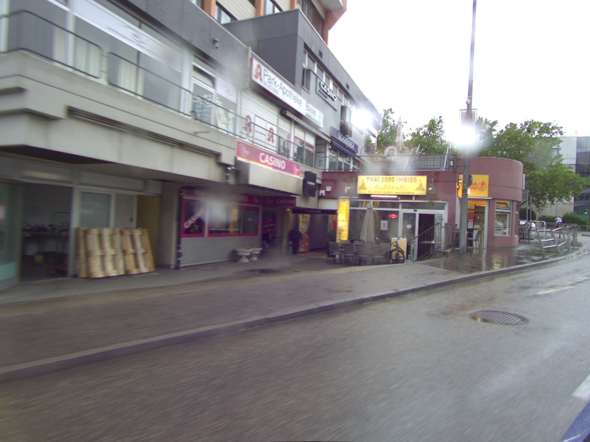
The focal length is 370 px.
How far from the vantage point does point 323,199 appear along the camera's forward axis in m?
17.4

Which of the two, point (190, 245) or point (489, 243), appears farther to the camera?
point (489, 243)

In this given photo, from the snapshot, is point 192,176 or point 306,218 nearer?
point 192,176

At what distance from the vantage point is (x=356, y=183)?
16589 mm

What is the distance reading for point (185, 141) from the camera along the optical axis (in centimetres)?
917

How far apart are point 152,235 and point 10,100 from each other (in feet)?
20.1

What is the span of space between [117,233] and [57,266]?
1.59 metres

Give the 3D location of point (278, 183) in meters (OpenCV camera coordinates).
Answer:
(-0.56, -1.27, 12.83)

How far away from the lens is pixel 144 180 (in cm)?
1097

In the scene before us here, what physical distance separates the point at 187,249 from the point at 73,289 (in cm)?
428

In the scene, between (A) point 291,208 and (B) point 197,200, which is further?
(A) point 291,208

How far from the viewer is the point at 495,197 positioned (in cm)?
1516

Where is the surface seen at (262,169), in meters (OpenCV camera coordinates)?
(-1.08, -1.65, 12.33)

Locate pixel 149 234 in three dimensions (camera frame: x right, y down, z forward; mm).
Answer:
(-4622, 412, 11880)

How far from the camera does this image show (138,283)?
9.23 meters

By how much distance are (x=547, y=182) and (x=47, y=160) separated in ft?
170

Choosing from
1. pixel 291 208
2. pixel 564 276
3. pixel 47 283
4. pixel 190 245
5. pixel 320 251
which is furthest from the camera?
pixel 320 251

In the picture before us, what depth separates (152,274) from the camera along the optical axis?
10.3 meters

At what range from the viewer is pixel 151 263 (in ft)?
34.8

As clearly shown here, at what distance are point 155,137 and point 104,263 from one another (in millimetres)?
3495

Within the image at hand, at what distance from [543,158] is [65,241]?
51457 mm

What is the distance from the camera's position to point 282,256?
1684cm

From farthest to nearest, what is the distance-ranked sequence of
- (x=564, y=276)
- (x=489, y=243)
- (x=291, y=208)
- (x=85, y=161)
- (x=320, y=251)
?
(x=320, y=251) → (x=291, y=208) → (x=489, y=243) → (x=564, y=276) → (x=85, y=161)
